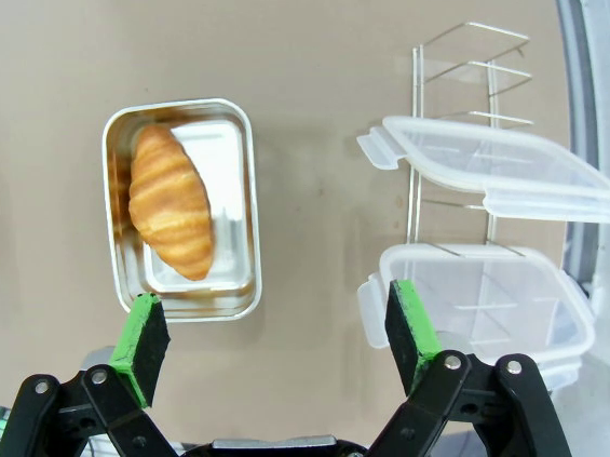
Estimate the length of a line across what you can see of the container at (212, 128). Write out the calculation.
Actual size ≈ 19.6 cm
Opposite edges: (174, 103), (189, 321)
Size in pixels = √((189 - 174)² + (321 - 103)²) = 219 px
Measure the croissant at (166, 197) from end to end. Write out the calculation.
Actual size ≈ 14.0 cm
Opposite edges: (152, 125), (183, 276)
Size in pixels = √((183 - 152)² + (276 - 125)²) = 154 px
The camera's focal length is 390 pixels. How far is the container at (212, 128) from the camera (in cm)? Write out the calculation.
Depth = focal length · actual size / size in pixels = 390 · 19.6 / 219 = 34.9 cm
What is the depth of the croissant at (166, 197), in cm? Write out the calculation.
Depth = focal length · actual size / size in pixels = 390 · 14.0 / 154 = 35.5 cm
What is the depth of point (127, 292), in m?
0.338
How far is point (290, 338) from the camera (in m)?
0.385
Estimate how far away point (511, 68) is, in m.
0.355
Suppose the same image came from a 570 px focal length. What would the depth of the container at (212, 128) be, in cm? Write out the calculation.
Depth = focal length · actual size / size in pixels = 570 · 19.6 / 219 = 51.0 cm
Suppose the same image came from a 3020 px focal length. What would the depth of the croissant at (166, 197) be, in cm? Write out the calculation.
Depth = focal length · actual size / size in pixels = 3020 · 14.0 / 154 = 274.5 cm
